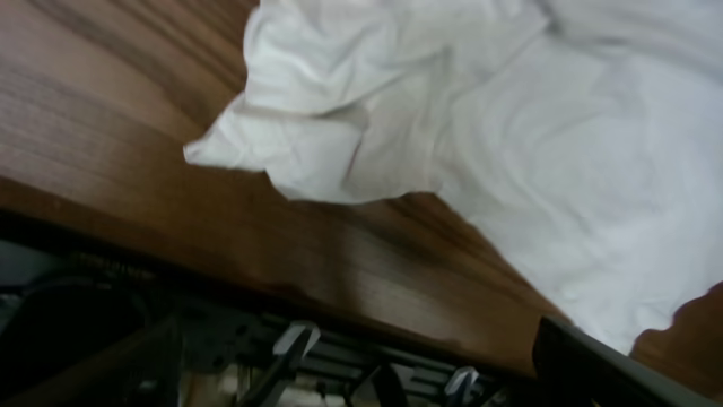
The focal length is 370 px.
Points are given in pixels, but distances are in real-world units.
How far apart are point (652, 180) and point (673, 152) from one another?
30 mm

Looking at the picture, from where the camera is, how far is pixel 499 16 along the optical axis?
230mm

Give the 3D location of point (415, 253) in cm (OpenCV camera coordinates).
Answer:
(4.4, 4.1, 31.0)

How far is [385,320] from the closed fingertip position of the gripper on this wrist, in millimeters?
258

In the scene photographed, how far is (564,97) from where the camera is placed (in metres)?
0.275

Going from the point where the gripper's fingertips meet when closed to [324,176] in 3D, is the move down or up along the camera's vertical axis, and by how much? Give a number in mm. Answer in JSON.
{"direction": "up", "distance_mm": 53}

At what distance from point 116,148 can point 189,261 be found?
88 millimetres

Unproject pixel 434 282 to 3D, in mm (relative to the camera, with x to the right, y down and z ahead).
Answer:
(65, 71, 335)

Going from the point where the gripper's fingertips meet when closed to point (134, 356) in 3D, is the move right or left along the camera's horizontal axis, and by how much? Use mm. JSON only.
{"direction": "left", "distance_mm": 46}

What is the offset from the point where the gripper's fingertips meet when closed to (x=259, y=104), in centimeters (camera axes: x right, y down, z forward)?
(-6.0, -9.3, 12.1)

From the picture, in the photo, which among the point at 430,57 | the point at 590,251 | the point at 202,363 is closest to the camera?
the point at 430,57

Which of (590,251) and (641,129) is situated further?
(590,251)

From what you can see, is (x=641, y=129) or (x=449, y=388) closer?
(x=641, y=129)

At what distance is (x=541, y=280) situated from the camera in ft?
1.248

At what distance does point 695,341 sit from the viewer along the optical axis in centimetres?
57.2

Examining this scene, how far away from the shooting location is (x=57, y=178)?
0.673ft

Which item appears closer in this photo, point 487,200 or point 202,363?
point 202,363

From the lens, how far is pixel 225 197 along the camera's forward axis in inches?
9.39

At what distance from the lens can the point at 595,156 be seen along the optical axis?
315 mm

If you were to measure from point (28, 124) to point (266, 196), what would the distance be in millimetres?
128

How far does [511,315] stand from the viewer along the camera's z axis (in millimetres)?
396

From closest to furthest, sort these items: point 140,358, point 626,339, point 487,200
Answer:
1. point 140,358
2. point 487,200
3. point 626,339

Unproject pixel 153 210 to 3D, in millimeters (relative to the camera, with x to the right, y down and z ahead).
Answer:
(-132, 4, 229)

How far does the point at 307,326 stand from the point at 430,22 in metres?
0.230

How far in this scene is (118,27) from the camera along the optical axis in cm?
17.9

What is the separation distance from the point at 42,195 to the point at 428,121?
0.783 feet

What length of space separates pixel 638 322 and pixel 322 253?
471 millimetres
